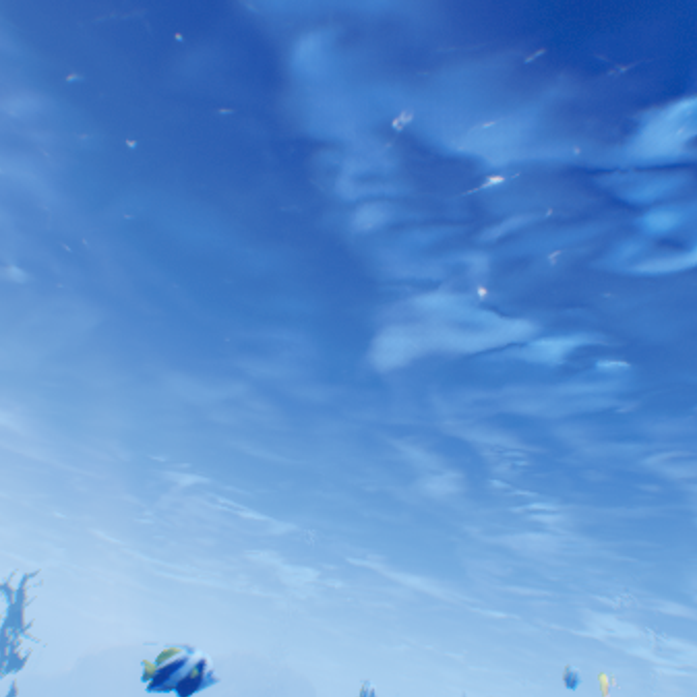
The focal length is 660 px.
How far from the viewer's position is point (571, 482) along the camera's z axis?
52.6ft

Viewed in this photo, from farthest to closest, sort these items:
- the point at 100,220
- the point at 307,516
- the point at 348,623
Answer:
the point at 348,623 > the point at 307,516 > the point at 100,220

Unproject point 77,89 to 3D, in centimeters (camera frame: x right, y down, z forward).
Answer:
(-373, -350, 953)

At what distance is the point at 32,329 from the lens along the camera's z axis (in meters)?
15.8

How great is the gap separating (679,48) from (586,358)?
5756mm

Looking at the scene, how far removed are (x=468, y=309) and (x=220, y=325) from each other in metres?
5.22

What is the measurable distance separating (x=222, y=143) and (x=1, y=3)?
3044mm

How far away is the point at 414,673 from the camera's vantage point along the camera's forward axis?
49.7 m

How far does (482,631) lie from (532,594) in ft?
28.7

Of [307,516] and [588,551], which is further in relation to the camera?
[307,516]

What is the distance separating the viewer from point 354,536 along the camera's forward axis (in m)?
23.6

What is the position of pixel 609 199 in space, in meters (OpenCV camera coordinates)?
(3.44, -1.91, 8.93)

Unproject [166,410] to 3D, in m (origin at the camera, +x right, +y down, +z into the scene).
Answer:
(-4.95, 1.77, 17.97)

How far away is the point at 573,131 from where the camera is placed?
8.25m

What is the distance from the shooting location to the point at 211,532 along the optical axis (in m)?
27.6

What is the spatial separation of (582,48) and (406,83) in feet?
6.55

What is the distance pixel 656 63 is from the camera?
736 centimetres

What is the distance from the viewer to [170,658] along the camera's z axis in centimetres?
600

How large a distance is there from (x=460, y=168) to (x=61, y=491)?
2439 centimetres

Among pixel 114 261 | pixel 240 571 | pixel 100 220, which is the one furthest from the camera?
pixel 240 571

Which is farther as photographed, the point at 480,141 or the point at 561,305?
the point at 561,305

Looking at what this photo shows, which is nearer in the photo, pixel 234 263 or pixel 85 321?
pixel 234 263

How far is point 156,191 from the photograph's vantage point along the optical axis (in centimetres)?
1084
